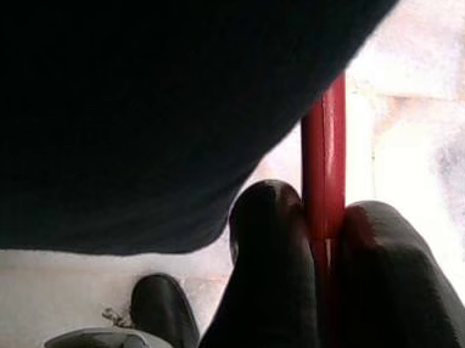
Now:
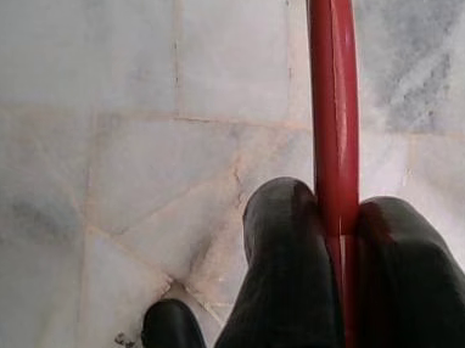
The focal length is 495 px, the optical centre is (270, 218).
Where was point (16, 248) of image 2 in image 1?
out of view
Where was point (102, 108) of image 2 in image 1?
[190, 274]
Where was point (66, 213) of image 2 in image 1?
out of view
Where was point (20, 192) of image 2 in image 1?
out of view
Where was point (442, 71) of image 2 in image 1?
out of view
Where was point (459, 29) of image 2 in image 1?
out of view
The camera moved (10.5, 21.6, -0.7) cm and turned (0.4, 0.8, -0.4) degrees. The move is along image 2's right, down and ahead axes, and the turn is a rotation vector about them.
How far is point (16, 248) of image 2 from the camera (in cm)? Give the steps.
In image 1: out of view, so can't triangulate
Estimated depth ≈ 61.8 cm
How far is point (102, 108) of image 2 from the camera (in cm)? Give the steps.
In image 1: (190, 274)
Lens distortion: small
Corrected for the turn = (190, 274) rotated by (-0.4, -0.8, 0.4) degrees = (182, 277)
Parallax in y = 277 − 108 = 169 px
Pixels from centre = 277 − 218 = 59 px
Depth = (focal length × move down − pixels from centre × move ahead) / parallax = (495 × 21.6 − 59 × (-0.7)) / 169 = (10692 − (-41.3)) / 169 = 10733.3 / 169 = 63.5 cm
